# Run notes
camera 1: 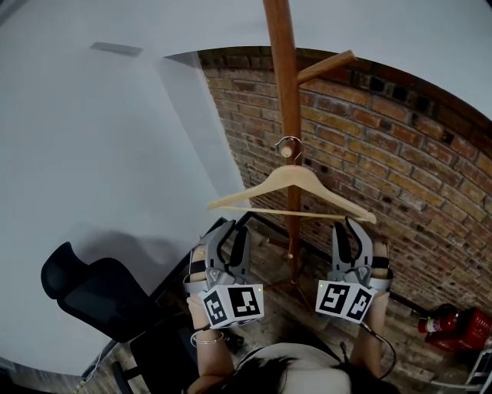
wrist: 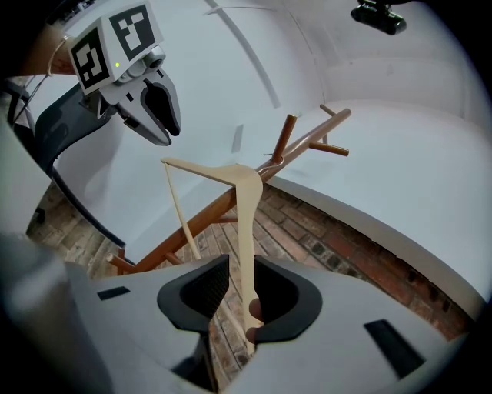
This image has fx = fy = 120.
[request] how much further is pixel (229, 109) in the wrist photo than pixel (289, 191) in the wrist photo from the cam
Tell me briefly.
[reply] Pixel (229, 109) in the wrist photo sits 31.2 cm further back.
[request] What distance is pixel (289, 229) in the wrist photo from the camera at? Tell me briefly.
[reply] I'd estimate 44.5 cm.
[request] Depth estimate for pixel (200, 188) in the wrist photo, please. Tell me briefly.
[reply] I'd estimate 85.0 cm.
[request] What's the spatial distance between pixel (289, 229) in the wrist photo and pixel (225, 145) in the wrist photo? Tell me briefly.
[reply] I get 76.9 cm.
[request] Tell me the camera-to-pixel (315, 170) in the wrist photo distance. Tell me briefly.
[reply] 39.9 cm or so.
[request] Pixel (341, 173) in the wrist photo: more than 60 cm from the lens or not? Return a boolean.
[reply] False
